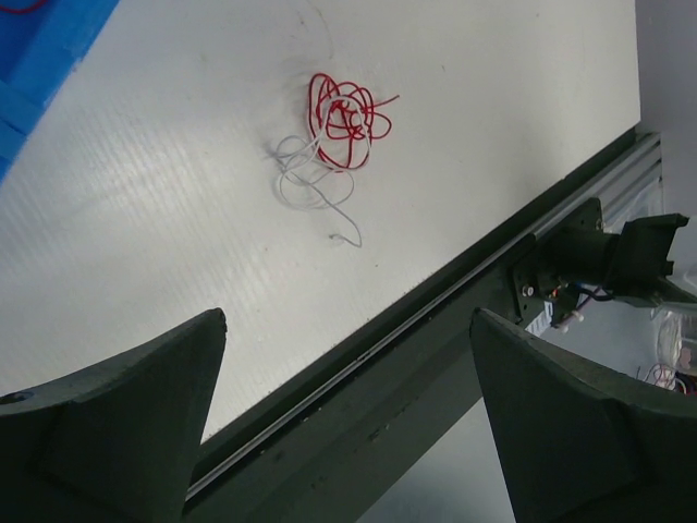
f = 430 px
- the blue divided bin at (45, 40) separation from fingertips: 165 mm
